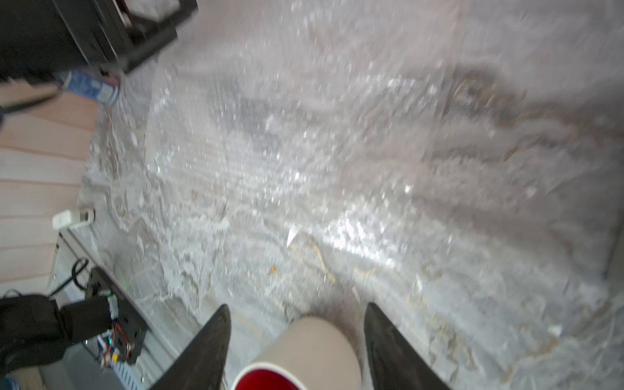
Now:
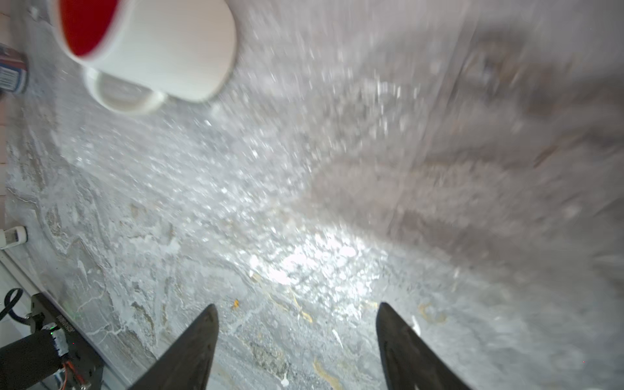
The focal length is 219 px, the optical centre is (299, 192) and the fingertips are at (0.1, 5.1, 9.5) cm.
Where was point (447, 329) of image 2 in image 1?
[442, 284]
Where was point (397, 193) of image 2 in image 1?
[406, 180]
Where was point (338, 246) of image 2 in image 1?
[360, 220]
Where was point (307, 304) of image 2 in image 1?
[333, 267]
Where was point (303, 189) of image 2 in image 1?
[334, 177]
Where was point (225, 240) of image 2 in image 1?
[269, 217]
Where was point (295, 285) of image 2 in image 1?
[323, 252]
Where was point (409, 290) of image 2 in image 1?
[414, 253]
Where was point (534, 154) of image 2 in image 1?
[503, 152]
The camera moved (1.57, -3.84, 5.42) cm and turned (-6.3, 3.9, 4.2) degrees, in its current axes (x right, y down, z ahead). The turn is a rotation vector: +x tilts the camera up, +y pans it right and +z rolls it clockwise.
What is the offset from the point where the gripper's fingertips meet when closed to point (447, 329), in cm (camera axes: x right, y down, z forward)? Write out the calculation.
In image 1: (442, 284)
Lens distortion: small
With the camera's turn undone = (442, 284) rotated by (6.3, -3.9, -4.2) degrees = (422, 245)
Shift in y = 245 − 329 = -84 px
Pixels from centre = 245 − 192 = 53 px
Depth = (focal length × move down − pixels from centre × move ahead) / shift = (219 × (-3.84) − 53 × 5.42) / (-84) = (-840.96 − 287.26) / (-84) = -1128.22 / (-84) = 13.4 cm
Right of the camera ≈ 9.1 cm
Down from the camera ≈ 7.8 cm
Offset = (right, down, depth) − fingertips = (9.1, 7.8, 13.4) − (0.1, 5.1, 9.5) = (9.0, 2.7, 3.9) cm
Between the fingers? no
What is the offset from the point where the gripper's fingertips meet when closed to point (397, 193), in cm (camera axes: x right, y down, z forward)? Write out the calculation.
In image 1: (406, 180)
Lens distortion: small
With the camera's turn undone = (406, 180) rotated by (6.3, -3.9, -4.2) degrees = (387, 149)
Shift in y = 149 − 193 = -44 px
Pixels from centre = 149 − 192 = -43 px
Depth = (focal length × move down − pixels from centre × move ahead) / shift = (219 × (-3.84) − (-43) × 5.42) / (-44) = (-840.96 − (-233.06)) / (-44) = -607.9 / (-44) = 13.8 cm
Right of the camera = (x − centre x) × depth / focal length = (397 − 299) × 13.8 / 219 = 6.2 cm
Down from the camera = (y − centre y) × depth / focal length = (193 − 192) × 13.8 / 219 = 0.1 cm
Offset = (right, down, depth) − fingertips = (6.2, 0.1, 13.8) − (0.1, 5.1, 9.5) = (6.1, -5.0, 4.3) cm
Between the fingers? no
